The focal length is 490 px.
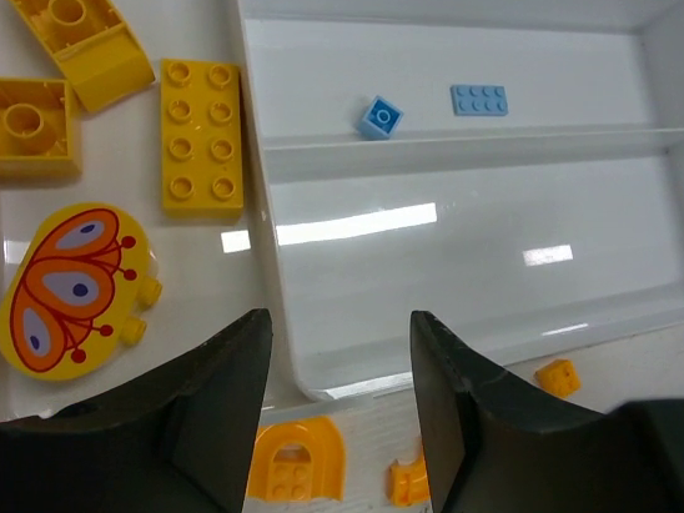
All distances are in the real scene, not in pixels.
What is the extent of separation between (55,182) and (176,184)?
5.1 centimetres

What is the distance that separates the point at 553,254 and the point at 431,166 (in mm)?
85

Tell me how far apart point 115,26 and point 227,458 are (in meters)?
0.174

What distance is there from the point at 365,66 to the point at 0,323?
190 mm

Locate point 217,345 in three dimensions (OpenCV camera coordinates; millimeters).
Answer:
(-28, 20, 113)

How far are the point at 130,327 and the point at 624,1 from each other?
0.307 m

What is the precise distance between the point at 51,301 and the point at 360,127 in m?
0.148

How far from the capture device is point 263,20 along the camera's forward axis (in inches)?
9.29

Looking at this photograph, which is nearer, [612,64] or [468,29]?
[468,29]

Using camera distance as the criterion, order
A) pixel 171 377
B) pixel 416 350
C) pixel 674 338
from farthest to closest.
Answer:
pixel 674 338 > pixel 416 350 > pixel 171 377

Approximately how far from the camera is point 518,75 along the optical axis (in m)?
0.273

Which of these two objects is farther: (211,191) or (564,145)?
(564,145)

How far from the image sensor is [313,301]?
0.223 meters

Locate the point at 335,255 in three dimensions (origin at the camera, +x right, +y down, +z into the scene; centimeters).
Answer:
(-0.3, 0.0, 22.9)

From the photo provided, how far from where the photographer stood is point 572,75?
0.285m

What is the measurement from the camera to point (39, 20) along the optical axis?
195mm

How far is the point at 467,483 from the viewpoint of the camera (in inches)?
2.92

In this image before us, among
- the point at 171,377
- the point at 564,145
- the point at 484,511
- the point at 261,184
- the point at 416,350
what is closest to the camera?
the point at 484,511

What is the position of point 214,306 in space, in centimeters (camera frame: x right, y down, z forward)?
(-5.5, 2.2, 21.3)

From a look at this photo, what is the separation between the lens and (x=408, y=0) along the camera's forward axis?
243 millimetres

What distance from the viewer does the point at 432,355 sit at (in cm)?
10.8

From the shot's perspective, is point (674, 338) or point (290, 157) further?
point (674, 338)

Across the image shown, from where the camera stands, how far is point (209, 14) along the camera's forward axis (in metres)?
0.232
